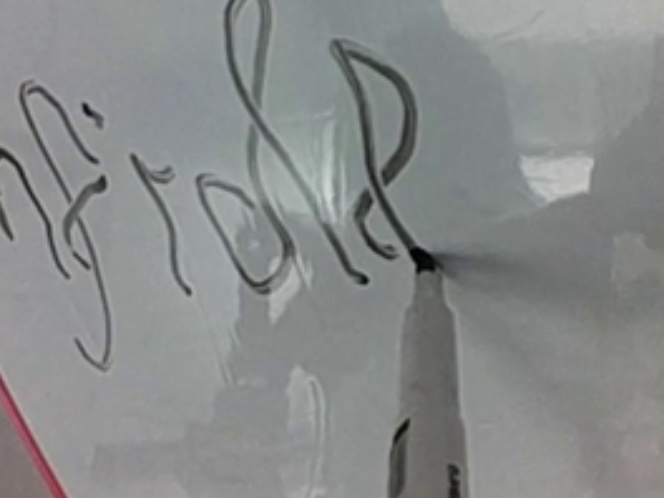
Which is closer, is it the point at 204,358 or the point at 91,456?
the point at 204,358

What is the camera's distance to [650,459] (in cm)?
14.1

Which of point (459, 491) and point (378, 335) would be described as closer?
point (459, 491)

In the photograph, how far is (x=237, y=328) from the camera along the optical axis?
177 millimetres

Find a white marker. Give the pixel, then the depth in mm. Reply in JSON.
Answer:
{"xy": [423, 431], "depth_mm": 118}

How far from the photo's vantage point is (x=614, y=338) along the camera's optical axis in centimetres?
13.3

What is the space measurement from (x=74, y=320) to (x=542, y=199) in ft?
0.42

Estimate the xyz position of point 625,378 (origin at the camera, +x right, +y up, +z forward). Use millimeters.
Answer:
(47, -22, 136)

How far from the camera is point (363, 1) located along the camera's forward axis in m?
0.13

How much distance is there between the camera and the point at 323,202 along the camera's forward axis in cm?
14.9

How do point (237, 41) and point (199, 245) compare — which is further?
point (199, 245)

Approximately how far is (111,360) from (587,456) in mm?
115

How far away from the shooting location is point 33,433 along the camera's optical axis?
0.821ft

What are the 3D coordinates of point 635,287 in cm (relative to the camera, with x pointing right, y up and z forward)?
(4.6, -0.7, 12.7)

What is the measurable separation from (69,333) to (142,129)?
0.07 metres

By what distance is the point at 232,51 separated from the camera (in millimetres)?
145

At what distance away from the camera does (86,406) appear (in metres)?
0.23

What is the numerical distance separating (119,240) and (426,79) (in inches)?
3.36
